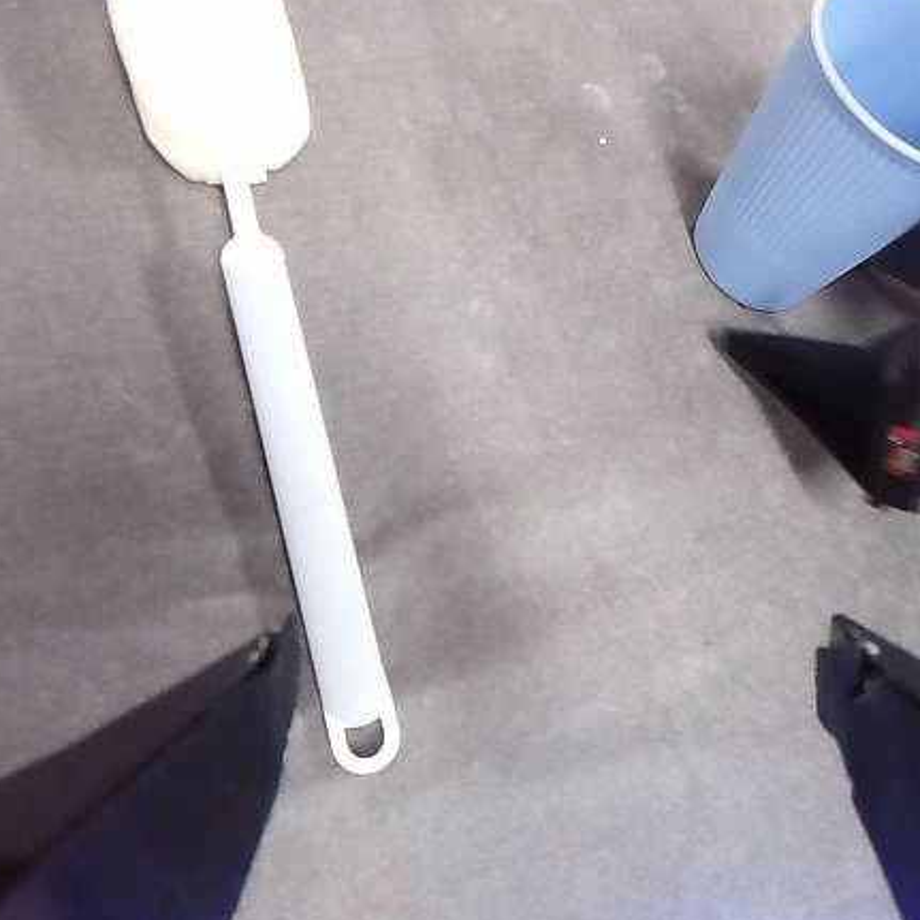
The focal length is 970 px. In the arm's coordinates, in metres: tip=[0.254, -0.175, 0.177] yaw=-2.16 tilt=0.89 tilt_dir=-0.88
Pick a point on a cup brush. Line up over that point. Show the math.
Cup brush: at (289, 479)
Spot straight below the gripper: (365, 817)
Error right in the picture ~ -0.034 m
Error up in the picture ~ 0.090 m
Picture right, in the arm's axes = (cos(yaw), sin(yaw)) = (cos(-2.16), sin(-2.16)) = (-0.556, -0.831)
Picture up, in the arm's axes = (-sin(yaw), cos(yaw)) = (0.831, -0.556)
Move = error right * picture right + error up * picture up = -0.034 * (-0.556, -0.831) + 0.090 * (0.831, -0.556) = (0.094, -0.022) m
Goal = tip + move = (0.254, -0.175) + (0.094, -0.022) = (0.348, -0.197) m
Length of the move = sqrt(0.094**2 + (-0.022)**2) = 0.097 m
Lined up before the move (within 0.02 m)? 0.097 >= 0.02, so no
